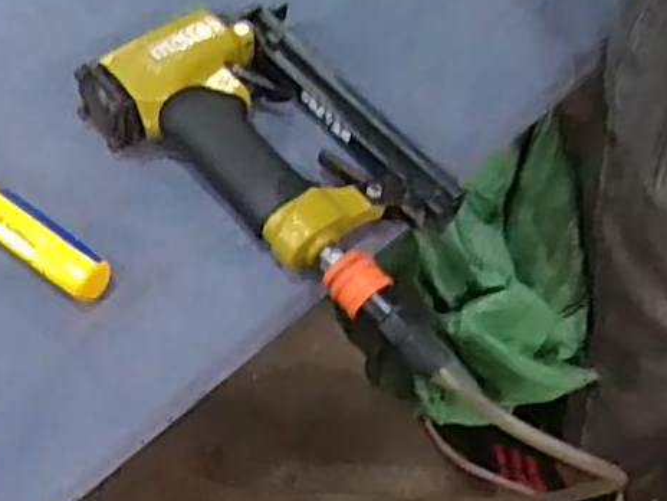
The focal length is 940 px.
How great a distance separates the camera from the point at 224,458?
1286 mm

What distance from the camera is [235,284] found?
0.51 m

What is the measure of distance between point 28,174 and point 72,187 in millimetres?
29

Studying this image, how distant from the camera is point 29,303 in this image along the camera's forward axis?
488mm

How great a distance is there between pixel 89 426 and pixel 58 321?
0.210 feet

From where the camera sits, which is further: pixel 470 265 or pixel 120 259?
pixel 470 265

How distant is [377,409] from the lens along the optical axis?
1.32 metres

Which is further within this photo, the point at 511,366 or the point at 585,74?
the point at 511,366

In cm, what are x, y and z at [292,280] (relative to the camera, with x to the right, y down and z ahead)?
(-2.4, 1.6, 51.3)

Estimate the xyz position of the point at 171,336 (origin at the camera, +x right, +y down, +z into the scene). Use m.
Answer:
(-0.087, 0.046, 0.490)

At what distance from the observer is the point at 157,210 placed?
0.53 meters

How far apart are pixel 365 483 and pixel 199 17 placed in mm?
852

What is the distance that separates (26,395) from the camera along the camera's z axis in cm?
45.4

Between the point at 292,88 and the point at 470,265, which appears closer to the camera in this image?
the point at 292,88

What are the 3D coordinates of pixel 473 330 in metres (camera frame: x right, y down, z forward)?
(0.102, 0.061, 0.723)

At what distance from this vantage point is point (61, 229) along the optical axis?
0.49 meters

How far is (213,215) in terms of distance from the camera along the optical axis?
53.5cm

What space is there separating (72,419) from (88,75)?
204 mm

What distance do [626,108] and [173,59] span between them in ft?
0.92

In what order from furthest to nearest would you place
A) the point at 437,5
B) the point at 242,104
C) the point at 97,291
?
the point at 437,5 → the point at 242,104 → the point at 97,291

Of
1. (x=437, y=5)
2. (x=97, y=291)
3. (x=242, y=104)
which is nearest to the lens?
(x=97, y=291)

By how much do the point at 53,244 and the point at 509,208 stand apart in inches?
16.41

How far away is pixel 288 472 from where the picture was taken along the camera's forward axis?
1285 millimetres
